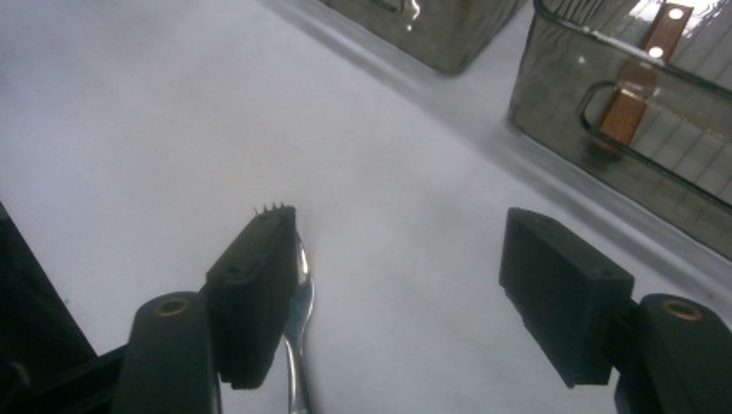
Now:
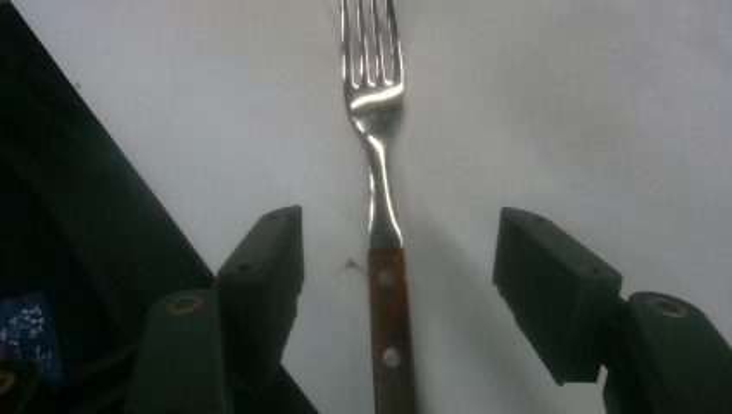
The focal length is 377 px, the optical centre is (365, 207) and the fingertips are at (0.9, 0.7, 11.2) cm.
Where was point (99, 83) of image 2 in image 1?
[83, 297]
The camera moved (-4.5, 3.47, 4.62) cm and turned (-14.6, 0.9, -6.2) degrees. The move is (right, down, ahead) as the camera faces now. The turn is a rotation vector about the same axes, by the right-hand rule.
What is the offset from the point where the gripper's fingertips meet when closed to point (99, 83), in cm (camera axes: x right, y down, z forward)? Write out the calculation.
Match in image 1: (83, 297)
Lens distortion: small
Corrected for the turn = (83, 297) rotated by (14.6, -0.9, 6.2) degrees = (76, 169)
Shift in y = 169 - 83 = 86 px
Pixels from centre = 169 - 207 = -38 px
Depth = (focal length * move down - pixels from centre * move ahead) / shift = (377 * 3.47 - (-38) * 4.62) / 86 = (1308.19 - (-175.56)) / 86 = 1483.75 / 86 = 17.3 cm
Right of the camera: about -12.4 cm
Down from the camera: about -5.7 cm
From the fingertips = (right, down, depth) - fingertips = (-12.4, -5.7, 17.3) - (0.9, 0.7, 11.2) = (-13.3, -6.4, 6.1) cm
Would the fingertips close on that exact spot? no
